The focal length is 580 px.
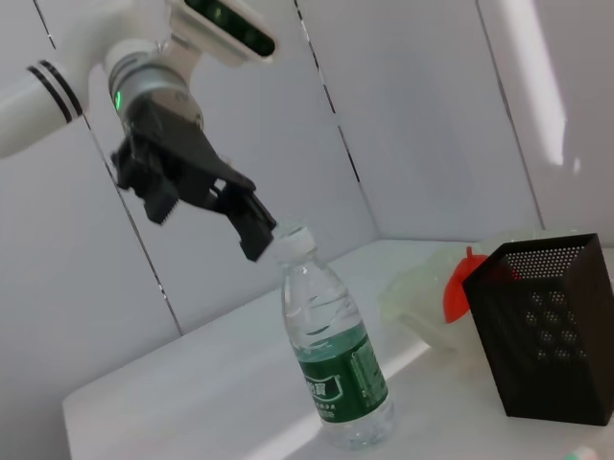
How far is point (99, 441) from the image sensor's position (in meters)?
0.67

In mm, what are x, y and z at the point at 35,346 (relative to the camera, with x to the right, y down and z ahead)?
(-418, 173, 882)

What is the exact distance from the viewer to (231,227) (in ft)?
3.30

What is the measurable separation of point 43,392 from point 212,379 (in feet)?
1.10

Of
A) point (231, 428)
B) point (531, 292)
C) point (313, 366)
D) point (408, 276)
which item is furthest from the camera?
point (408, 276)

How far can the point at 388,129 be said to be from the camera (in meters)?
0.95

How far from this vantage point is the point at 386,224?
1.08m

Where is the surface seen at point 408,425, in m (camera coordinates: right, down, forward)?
(0.076, 0.156, 0.469)

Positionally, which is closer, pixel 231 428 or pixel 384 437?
pixel 384 437

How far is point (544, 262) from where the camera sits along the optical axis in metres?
0.44

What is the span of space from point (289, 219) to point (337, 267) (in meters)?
0.12

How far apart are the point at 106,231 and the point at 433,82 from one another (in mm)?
546

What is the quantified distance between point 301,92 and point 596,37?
0.55 m

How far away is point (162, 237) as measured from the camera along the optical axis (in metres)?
0.96

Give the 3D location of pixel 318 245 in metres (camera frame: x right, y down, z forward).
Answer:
(0.010, 0.027, 1.072)

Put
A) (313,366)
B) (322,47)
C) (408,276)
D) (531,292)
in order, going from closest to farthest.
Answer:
(531,292)
(313,366)
(408,276)
(322,47)

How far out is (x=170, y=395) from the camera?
0.72m

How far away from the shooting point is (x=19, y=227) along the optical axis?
869 millimetres

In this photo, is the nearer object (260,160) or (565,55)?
(565,55)

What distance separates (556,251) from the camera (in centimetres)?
43.0

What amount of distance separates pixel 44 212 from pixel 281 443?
1.867ft

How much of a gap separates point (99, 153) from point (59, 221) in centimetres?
12.1

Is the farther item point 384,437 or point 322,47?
point 322,47
